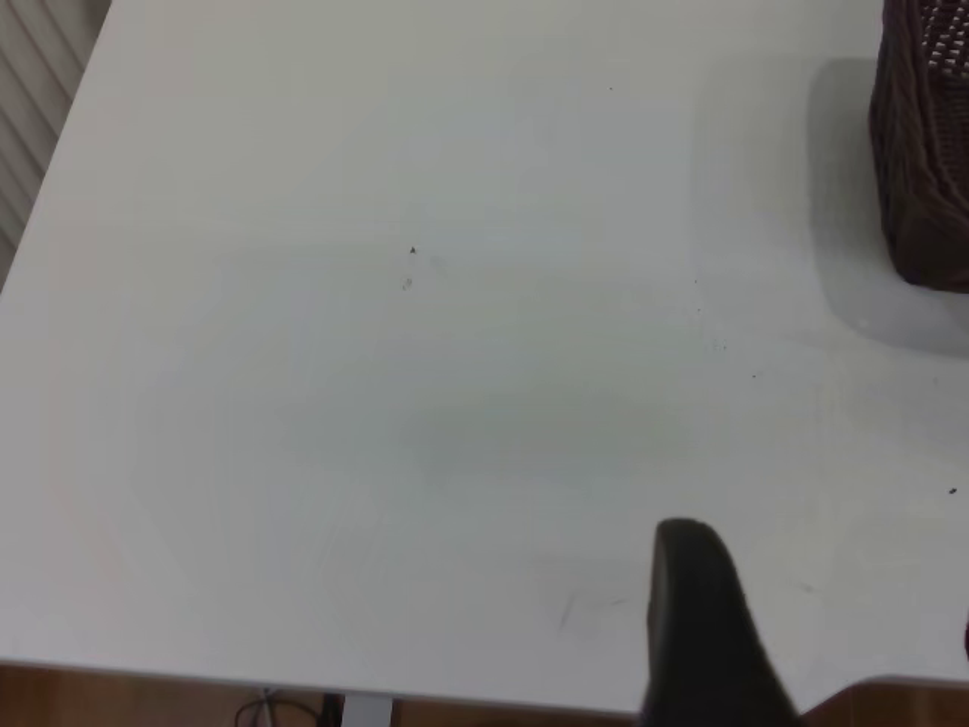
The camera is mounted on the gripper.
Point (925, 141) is 9.1 cm above the table.
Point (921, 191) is 8.7 cm above the table.
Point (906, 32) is 9.0 cm above the table.
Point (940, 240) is 6.4 cm above the table.
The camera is 42.4 cm above the table.
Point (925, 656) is 0.0 cm above the table.
